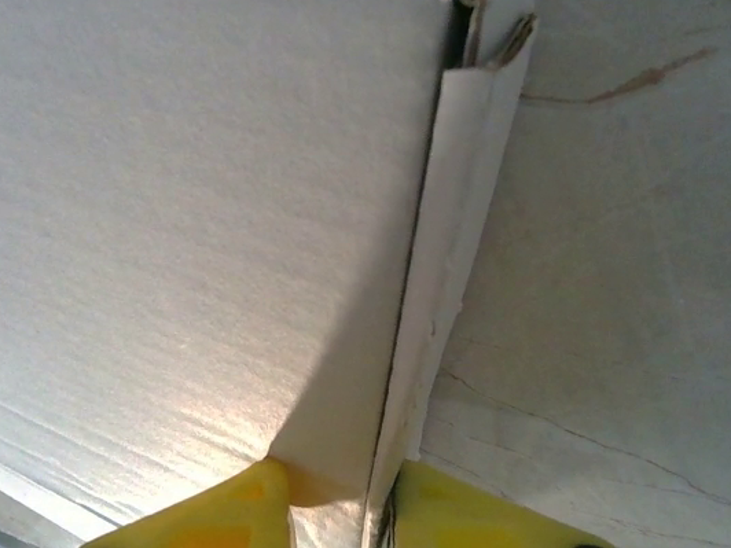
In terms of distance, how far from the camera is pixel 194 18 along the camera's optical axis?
8.2 cm

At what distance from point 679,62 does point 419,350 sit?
55 millimetres

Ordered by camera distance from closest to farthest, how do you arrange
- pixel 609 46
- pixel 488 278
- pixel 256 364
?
pixel 609 46
pixel 488 278
pixel 256 364

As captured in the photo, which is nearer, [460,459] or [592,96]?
[592,96]

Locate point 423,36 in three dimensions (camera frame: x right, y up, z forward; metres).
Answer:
(0.007, 0.031, 0.071)

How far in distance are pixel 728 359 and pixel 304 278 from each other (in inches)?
2.61

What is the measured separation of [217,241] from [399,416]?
0.047 m

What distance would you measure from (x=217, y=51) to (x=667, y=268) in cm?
7.3

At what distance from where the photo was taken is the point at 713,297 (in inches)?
2.97

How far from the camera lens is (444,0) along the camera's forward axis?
2.69 inches

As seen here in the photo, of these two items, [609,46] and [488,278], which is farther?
[488,278]

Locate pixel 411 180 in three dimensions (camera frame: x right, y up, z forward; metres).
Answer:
(0.007, 0.014, 0.082)

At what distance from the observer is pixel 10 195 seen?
117 millimetres

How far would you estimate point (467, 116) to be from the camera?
73 mm

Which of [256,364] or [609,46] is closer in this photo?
[609,46]

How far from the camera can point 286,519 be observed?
0.071 meters

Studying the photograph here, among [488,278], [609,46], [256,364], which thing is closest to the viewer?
[609,46]

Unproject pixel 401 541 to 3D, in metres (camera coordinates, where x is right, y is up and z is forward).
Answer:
(0.004, -0.033, 0.066)

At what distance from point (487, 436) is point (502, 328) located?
1.04 inches

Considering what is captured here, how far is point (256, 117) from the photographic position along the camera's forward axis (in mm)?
86

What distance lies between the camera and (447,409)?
10.6 centimetres

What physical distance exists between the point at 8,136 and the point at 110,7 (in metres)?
0.042

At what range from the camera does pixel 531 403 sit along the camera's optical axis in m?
0.097
